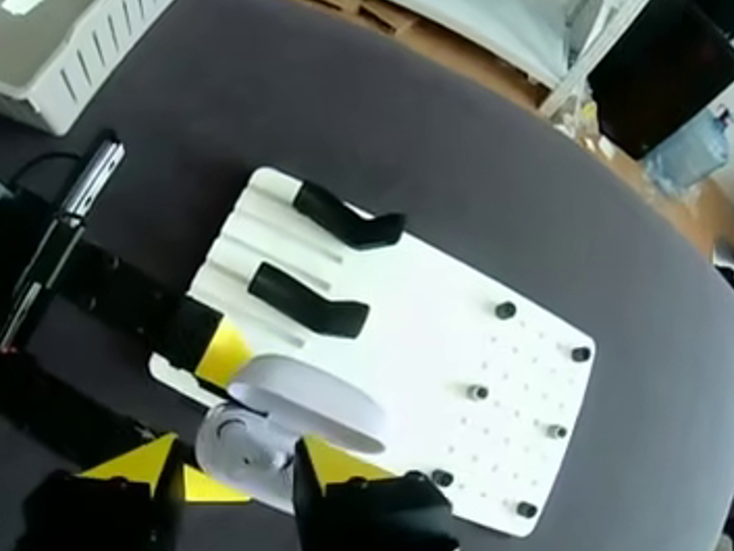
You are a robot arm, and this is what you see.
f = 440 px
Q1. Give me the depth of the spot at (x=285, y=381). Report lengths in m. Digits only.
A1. 0.108

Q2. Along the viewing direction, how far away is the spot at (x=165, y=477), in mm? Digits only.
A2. 81

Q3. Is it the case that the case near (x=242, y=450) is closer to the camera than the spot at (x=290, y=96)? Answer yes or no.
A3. Yes

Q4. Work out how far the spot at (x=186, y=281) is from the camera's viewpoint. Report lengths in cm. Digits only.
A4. 26.3

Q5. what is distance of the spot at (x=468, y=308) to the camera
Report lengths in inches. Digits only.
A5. 11.9

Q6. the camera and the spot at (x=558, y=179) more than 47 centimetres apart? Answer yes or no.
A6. No

